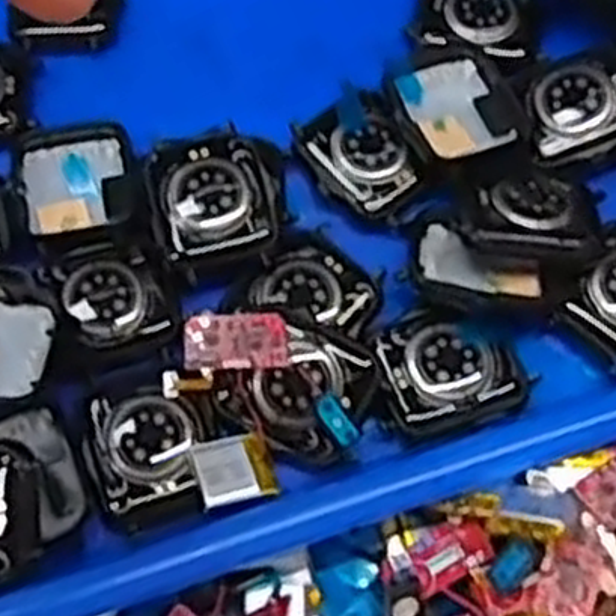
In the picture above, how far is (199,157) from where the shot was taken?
1.092ft

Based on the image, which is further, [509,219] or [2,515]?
[509,219]

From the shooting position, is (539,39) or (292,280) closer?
(292,280)

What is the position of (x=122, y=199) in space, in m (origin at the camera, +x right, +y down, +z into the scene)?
(-0.057, -0.033, 0.340)

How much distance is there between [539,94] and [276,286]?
0.352ft

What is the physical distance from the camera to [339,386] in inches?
12.29

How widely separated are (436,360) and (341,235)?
50mm

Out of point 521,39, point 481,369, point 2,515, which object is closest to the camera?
point 2,515

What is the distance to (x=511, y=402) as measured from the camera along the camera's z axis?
0.32 meters

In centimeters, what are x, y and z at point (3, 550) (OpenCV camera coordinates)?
(-7.7, 6.1, 28.7)

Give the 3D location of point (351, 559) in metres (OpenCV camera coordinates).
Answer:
(0.012, 0.069, 0.321)

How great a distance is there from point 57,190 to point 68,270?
0.03 m

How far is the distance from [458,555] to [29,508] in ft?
0.37

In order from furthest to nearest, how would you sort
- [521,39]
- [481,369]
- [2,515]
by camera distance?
[521,39], [481,369], [2,515]

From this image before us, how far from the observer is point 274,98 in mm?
363

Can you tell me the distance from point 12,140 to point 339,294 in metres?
0.11

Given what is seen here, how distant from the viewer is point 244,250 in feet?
1.07

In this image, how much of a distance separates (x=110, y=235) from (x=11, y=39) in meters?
0.08

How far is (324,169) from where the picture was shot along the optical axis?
35.0 cm

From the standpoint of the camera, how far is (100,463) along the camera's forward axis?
0.31 metres

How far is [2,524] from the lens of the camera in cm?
28.8

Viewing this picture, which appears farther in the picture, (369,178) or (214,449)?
(369,178)

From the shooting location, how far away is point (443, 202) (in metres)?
0.34
